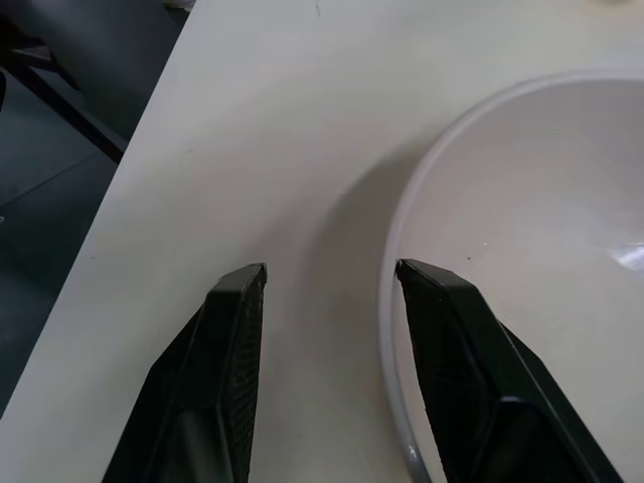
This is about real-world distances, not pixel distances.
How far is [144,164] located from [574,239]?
0.153 meters

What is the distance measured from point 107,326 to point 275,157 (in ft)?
0.273

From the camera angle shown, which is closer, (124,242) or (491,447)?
(491,447)

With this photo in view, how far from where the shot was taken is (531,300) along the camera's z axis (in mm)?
130

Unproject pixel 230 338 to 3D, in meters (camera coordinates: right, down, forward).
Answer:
(-0.015, 0.017, 0.068)

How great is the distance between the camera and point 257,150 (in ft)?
0.504

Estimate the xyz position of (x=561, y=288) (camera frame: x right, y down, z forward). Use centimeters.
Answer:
(8.2, 1.6, 13.1)

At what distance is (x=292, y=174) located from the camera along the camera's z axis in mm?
153

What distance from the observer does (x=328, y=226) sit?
0.474 feet

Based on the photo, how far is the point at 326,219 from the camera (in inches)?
5.74

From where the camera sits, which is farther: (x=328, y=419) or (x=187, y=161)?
(x=187, y=161)

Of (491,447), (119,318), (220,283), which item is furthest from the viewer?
(119,318)

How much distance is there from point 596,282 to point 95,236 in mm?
169

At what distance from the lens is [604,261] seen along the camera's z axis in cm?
13.2

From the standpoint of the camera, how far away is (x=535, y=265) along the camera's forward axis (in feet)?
0.426

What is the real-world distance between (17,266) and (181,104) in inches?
33.00

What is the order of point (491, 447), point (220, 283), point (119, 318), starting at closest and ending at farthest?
point (491, 447) → point (220, 283) → point (119, 318)

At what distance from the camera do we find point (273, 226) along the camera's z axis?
0.144 meters

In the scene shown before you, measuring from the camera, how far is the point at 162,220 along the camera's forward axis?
0.460ft

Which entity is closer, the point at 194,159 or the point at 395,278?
the point at 395,278

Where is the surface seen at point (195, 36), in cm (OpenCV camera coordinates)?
(-5.2, -8.7, 16.8)

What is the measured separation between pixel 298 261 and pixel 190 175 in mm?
51

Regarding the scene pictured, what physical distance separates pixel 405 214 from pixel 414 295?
2.2 centimetres
